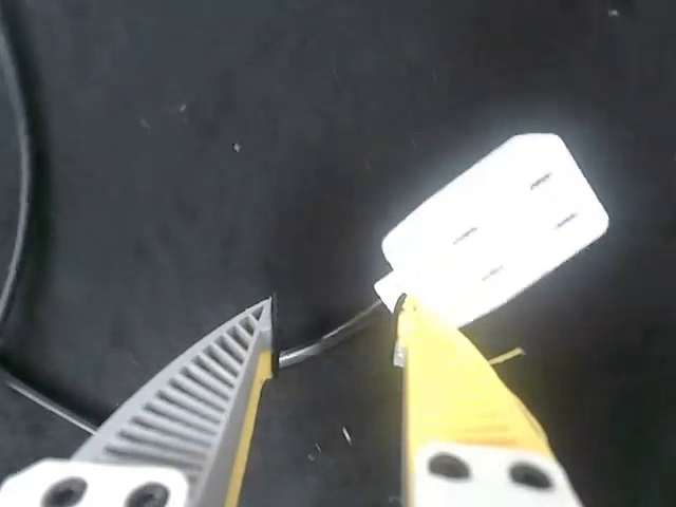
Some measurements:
how far away is point (59,318) from the camera in this shot
I need it in centimeters. No need to be exact.
14 centimetres
how far away is point (492,79) from the camera in this shot
I need it in centimeters. No need to be exact.
13 centimetres
how far away is point (43,276) from the camera in this shot
I need it in centimeters. No need to be exact.
14 centimetres
